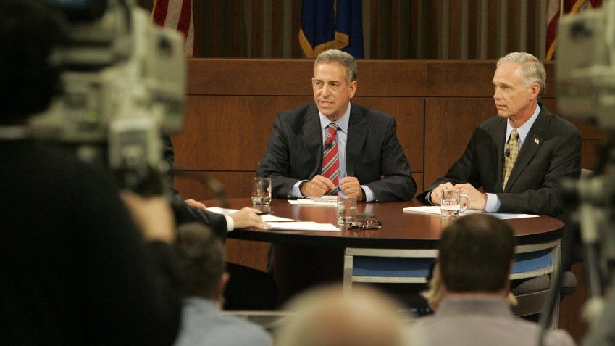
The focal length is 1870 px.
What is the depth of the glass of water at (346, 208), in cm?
771.9
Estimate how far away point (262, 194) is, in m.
8.48
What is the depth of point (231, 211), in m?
8.03
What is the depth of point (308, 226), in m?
7.56
